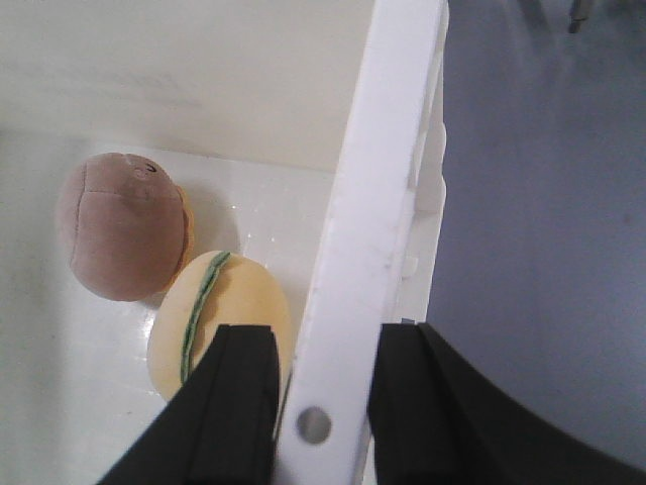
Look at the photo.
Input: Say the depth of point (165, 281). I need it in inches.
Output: 11 in.
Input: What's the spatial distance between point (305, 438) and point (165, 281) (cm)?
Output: Looks like 21 cm.
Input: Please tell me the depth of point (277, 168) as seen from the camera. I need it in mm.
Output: Looks like 374 mm.
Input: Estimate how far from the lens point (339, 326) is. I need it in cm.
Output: I'd estimate 9 cm.
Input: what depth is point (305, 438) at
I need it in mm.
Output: It's about 86 mm away.
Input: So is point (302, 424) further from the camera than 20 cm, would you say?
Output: No
